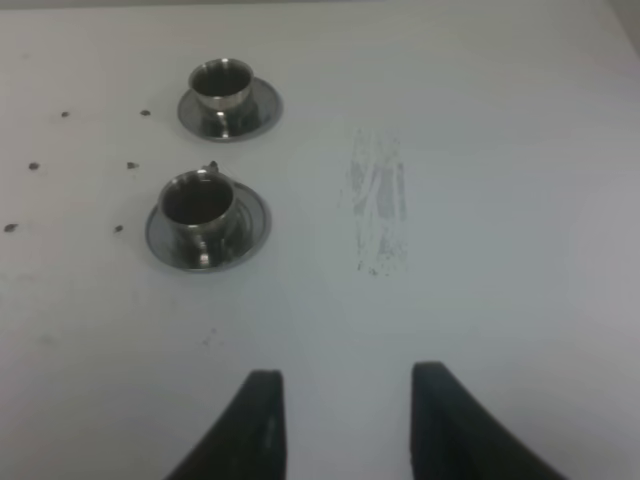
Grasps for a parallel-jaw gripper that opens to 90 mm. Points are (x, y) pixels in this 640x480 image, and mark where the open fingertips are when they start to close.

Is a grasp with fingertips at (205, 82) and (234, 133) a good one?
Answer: Yes

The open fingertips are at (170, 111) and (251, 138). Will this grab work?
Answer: No

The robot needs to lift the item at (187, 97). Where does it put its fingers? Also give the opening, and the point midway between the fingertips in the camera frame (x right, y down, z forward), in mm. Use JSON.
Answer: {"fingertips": [[181, 116], [273, 98]], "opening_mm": 86, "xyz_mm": [-82, -125, 553]}

